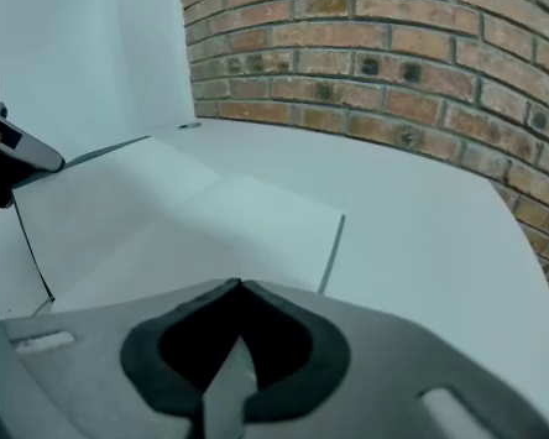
[INFO] nearer item, pixel (104, 225) vs pixel (371, 41): pixel (104, 225)
[INFO] pixel (320, 234) depth (centimetres): 16.3
[INFO] distance from pixel (161, 231) to pixel (80, 294) (centimetres): 8.4
[INFO] distance pixel (319, 265) to pixel (320, 234) (centimetres): 3.2
[INFO] estimated depth of pixel (80, 294) (centimetres): 9.1
